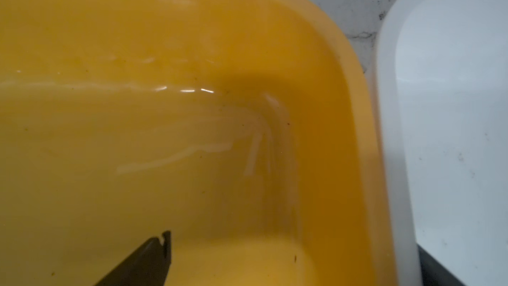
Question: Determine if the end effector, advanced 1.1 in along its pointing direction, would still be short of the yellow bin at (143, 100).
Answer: Yes.

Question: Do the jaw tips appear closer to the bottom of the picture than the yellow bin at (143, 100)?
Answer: Yes.

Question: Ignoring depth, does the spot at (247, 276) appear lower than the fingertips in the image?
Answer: Yes.

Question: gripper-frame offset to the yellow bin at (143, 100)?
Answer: It's 8.0 cm to the left, 3.0 cm up and 6.9 cm forward.

